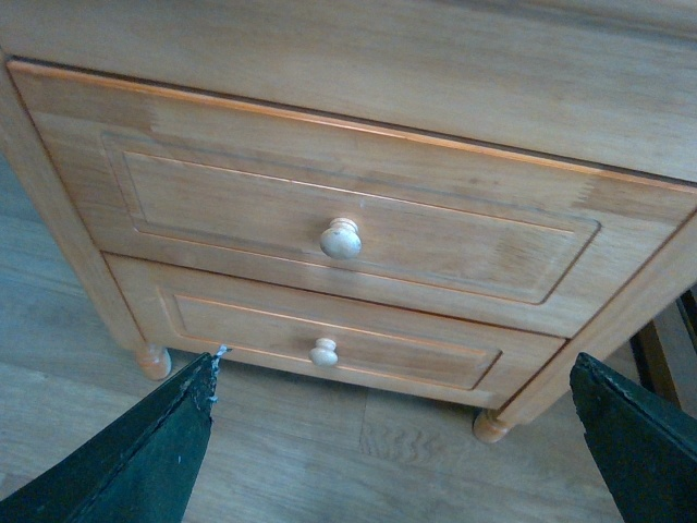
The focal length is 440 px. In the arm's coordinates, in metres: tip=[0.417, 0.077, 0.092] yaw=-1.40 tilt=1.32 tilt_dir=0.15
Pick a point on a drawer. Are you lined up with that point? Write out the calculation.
Drawer: at (425, 354)
Where the gripper would land if lowered straight down: below the picture
Offset right in the picture ≈ 0.078 m
Offset up in the picture ≈ 0.161 m
Picture right, in the arm's axes = (cos(yaw), sin(yaw)) = (cos(-1.40), sin(-1.40)) = (0.170, -0.985)
Picture up, in the arm's axes = (-sin(yaw), cos(yaw)) = (0.985, 0.170)
Move = offset right * picture right + offset up * picture up = 0.078 * (0.170, -0.985) + 0.161 * (0.985, 0.170) = (0.172, -0.049) m
New position = tip + move = (0.417, 0.077) + (0.172, -0.049) = (0.589, 0.028) m
Distance to move = sqrt(0.172^2 + (-0.049)^2) = 0.179 m
Lined up (within 0.02 m)? 0.179 >= 0.02, so no
